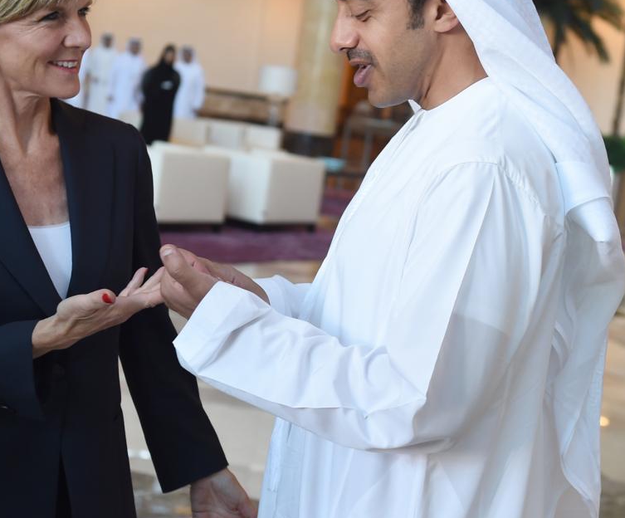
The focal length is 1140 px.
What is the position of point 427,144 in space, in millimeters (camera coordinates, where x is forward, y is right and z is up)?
(1679, 168, 168)

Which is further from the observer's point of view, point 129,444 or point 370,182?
point 129,444

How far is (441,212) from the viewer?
1.52 meters

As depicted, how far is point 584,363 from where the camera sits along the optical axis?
180 cm

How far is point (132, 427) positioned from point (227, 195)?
7.16 m

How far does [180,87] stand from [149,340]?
55.1 feet

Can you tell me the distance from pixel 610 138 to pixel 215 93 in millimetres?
9769

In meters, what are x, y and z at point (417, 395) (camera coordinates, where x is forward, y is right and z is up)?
(1.49, 0.13, -0.18)

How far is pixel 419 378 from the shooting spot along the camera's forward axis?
1485 mm

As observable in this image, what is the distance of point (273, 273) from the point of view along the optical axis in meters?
9.21

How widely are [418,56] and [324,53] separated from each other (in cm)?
1948

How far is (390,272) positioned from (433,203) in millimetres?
146

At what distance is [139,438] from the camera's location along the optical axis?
188 inches

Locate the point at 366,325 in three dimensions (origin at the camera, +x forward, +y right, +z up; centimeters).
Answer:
(169, 8, -10)

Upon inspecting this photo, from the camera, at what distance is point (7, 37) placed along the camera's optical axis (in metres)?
1.82

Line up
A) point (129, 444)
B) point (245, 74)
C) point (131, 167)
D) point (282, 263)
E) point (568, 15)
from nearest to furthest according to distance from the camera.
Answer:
point (131, 167)
point (129, 444)
point (282, 263)
point (568, 15)
point (245, 74)

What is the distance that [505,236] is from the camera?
151 centimetres

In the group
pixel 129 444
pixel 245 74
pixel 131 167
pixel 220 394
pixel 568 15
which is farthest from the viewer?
pixel 245 74

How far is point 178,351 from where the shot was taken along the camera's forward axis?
1.60m

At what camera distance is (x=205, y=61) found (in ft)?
78.5

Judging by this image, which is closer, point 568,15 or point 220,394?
point 220,394

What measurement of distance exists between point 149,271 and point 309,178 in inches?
409

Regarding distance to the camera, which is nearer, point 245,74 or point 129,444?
point 129,444
